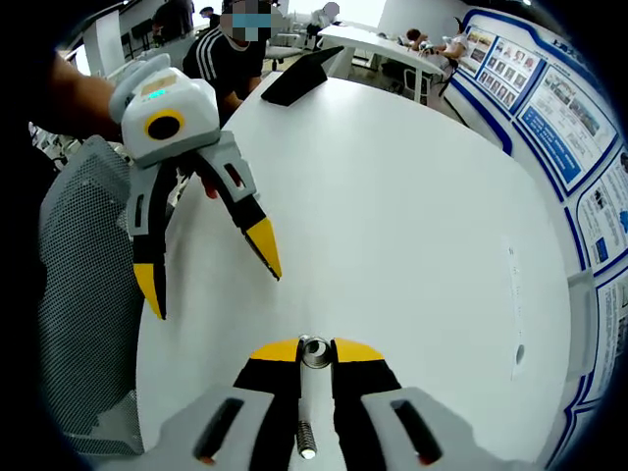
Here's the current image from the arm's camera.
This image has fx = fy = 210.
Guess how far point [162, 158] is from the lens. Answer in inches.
4.6 in
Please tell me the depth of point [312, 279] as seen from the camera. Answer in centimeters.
21.6 cm
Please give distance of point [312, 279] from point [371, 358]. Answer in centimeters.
14.1 cm
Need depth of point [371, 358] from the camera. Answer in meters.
0.078 m
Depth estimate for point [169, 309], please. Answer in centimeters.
17.6 cm
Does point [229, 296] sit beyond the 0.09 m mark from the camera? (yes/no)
Yes
